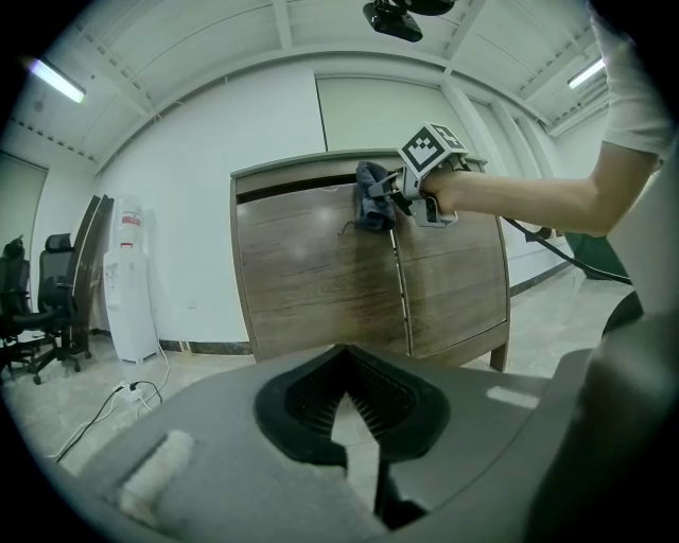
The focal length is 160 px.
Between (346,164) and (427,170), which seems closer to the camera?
(427,170)

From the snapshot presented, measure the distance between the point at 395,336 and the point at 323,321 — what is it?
0.176 meters

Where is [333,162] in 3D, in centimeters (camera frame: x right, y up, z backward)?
(-1.9, 26.2, -35.3)

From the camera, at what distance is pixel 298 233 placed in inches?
13.69

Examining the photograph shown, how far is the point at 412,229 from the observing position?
0.360 metres

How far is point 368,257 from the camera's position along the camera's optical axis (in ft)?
1.169

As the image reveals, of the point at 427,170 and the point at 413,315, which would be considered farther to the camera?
the point at 413,315

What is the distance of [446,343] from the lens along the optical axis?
0.357 meters

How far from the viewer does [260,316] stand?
0.339 m

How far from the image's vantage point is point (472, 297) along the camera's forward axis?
362 millimetres

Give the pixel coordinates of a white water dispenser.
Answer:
(133, 287)

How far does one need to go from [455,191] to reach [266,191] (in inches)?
15.45

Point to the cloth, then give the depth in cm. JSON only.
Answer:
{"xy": [372, 215], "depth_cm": 31.6}

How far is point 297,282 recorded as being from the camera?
34.6 cm

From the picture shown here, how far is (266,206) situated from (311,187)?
4.54 inches

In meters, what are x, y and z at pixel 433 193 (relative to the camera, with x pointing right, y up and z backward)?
(0.151, 0.123, -0.227)

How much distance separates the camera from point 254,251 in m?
0.340

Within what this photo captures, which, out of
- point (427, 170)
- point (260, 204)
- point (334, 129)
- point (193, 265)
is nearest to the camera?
point (427, 170)

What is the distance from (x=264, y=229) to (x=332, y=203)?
0.168 metres
